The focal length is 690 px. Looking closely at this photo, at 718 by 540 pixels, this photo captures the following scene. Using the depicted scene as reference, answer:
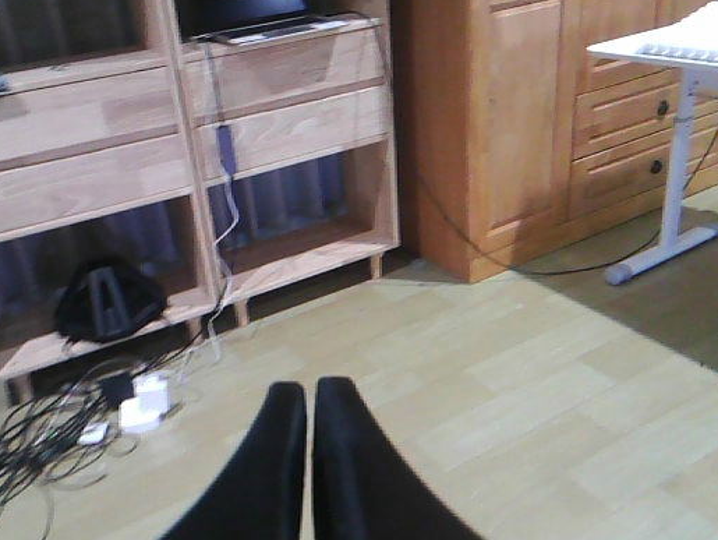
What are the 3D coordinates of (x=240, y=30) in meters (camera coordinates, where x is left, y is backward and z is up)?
(0.298, -1.720, 0.603)

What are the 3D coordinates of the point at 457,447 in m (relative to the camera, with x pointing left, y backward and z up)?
(-0.203, -1.471, -0.367)

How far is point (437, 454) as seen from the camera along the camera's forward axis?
1.457 m

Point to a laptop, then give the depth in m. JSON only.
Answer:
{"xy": [250, 13], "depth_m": 1.783}

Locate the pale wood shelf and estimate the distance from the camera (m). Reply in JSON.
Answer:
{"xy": [49, 123], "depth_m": 1.462}

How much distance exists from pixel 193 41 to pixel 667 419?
1371 millimetres

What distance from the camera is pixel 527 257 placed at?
2.179 meters

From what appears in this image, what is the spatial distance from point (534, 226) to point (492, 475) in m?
0.958

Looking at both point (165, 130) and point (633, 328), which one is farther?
point (633, 328)

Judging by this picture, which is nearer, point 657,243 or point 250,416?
point 250,416

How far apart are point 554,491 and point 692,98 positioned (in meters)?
1.163

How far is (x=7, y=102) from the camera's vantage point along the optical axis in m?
1.404

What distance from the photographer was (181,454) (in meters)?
1.505

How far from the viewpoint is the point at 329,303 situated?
2047mm

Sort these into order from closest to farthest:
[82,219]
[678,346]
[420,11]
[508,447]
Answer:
[508,447], [82,219], [678,346], [420,11]

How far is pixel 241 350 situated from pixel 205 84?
70.0 cm

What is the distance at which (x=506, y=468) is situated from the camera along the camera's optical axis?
1.412 metres

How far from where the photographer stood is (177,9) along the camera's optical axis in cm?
184.7

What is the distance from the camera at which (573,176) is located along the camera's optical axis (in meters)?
2.161
